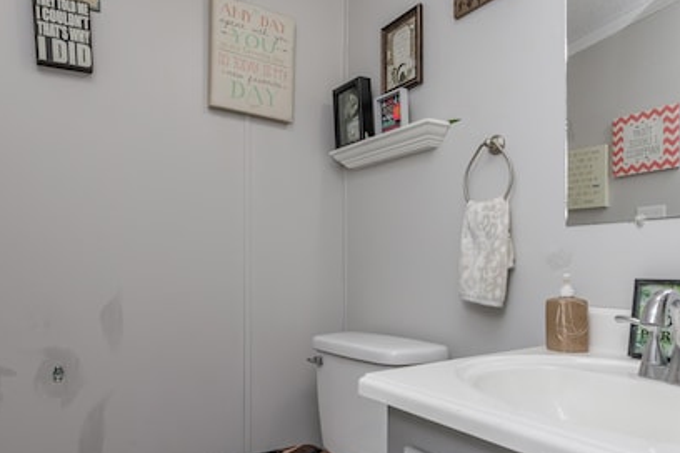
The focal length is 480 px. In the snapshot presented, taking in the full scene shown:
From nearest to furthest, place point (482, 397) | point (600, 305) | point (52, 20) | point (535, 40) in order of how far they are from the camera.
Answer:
point (482, 397)
point (600, 305)
point (535, 40)
point (52, 20)

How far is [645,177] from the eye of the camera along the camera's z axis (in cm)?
96

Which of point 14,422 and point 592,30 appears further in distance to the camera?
point 14,422

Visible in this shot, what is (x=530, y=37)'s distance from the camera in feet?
3.91

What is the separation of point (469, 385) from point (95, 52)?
4.59 ft

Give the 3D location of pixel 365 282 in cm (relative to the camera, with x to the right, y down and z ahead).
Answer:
(10, 21, 175)

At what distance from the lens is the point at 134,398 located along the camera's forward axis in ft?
4.77

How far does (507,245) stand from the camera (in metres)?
1.17

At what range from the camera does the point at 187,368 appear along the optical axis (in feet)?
5.04

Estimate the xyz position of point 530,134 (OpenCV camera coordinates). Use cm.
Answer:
(47, -22, 117)

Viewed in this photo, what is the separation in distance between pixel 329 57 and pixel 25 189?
112cm

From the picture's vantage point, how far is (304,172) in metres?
1.81

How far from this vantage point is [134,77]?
154 centimetres

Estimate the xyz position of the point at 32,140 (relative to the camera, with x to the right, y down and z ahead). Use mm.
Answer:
(-836, -228, 1383)

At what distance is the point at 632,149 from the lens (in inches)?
38.7

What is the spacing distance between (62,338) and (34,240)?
283 millimetres

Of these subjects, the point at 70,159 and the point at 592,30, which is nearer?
the point at 592,30

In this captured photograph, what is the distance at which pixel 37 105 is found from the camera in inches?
55.0

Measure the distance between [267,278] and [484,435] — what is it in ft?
3.97

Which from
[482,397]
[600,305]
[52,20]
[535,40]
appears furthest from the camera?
[52,20]

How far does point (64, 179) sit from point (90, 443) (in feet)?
2.50

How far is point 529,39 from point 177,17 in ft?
3.55

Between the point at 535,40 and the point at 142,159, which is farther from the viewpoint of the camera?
the point at 142,159
